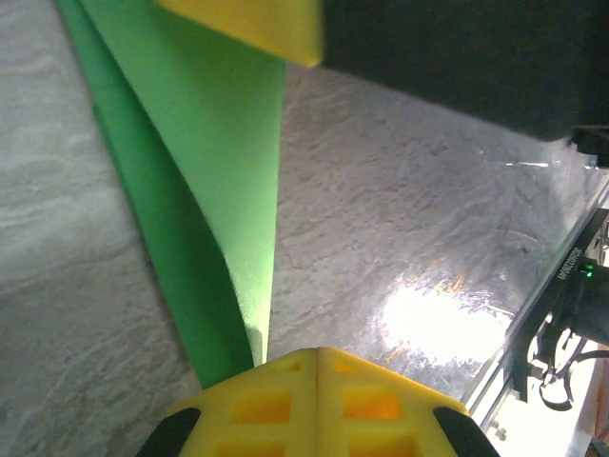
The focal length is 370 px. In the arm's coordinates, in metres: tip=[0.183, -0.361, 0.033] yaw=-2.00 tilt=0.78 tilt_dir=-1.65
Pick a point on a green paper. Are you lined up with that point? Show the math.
Green paper: pixel (197, 167)
Spot straight below the gripper: (272, 344)
Gap right in the image ≈ -0.022 m
Gap up in the image ≈ 0.050 m
Image right, in the arm's axes = (cos(yaw), sin(yaw)) = (cos(-2.00), sin(-2.00)) = (-0.416, -0.909)
Image up, in the arm's axes = (-sin(yaw), cos(yaw)) = (0.909, -0.416)
Move = gap right × image right + gap up × image up = -0.022 × (-0.416, -0.909) + 0.050 × (0.909, -0.416) = (0.055, -0.001) m
Goal = tip + move = (0.183, -0.361) + (0.055, -0.001) = (0.238, -0.362) m
Distance to move = √(0.055² + (-0.001)²) = 0.055 m
Lined up (within 0.02 m)? 0.055 ≥ 0.02, so no
